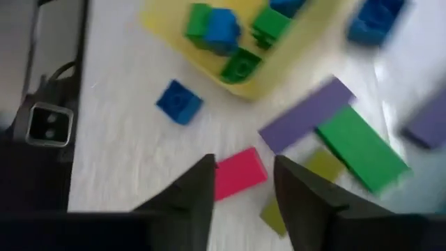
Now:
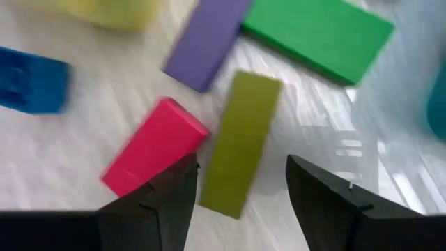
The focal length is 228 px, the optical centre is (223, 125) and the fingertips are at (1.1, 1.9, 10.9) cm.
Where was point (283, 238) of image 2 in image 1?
out of view
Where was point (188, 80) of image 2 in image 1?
[271, 144]
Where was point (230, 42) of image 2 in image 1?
[305, 134]
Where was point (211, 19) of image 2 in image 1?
[299, 118]
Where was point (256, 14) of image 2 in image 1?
[326, 126]
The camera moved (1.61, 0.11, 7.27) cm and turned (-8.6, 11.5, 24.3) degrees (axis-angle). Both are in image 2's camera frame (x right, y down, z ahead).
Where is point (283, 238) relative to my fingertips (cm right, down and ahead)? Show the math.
Match in image 1: out of view, so can't triangulate
Depth: about 12.4 cm
Right of the camera = (x - centre x) * depth / focal length = (283 - 223) * 12.4 / 228 = 3.3 cm
Down from the camera = (y - centre y) * depth / focal length = (238 - 125) * 12.4 / 228 = 6.1 cm
From the fingertips = (right, down, depth) - fingertips = (3.3, 6.1, 12.4) - (1.1, 1.9, 10.9) = (2.2, 4.2, 1.5) cm
If I closed now, would that point be between the fingertips? no
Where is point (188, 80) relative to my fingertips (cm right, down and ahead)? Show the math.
Match in image 1: (271, 144)
Lens distortion: small
Without the rotation = (271, 144) rotated by (8.6, -11.5, -24.3) degrees = (222, 99)
Parallax in x = 222 - 188 = 34 px
Pixels from centre = 222 - 223 = -1 px
Depth = (focal length * move right - pixels from centre * move ahead) / parallax = (228 * 1.61 - (-1) * 7.27) / 34 = (367.08 - (-7.27)) / 34 = 374.35 / 34 = 11.0 cm
Right of the camera = (x - centre x) * depth / focal length = (188 - 223) * 11.0 / 228 = -1.7 cm
Down from the camera = (y - centre y) * depth / focal length = (80 - 125) * 11.0 / 228 = -2.2 cm
From the fingertips = (right, down, depth) - fingertips = (-1.7, -2.2, 11.0) - (1.1, 1.9, 10.9) = (-2.8, -4.1, 0.1) cm
If I closed now, would that point be between the fingertips? no
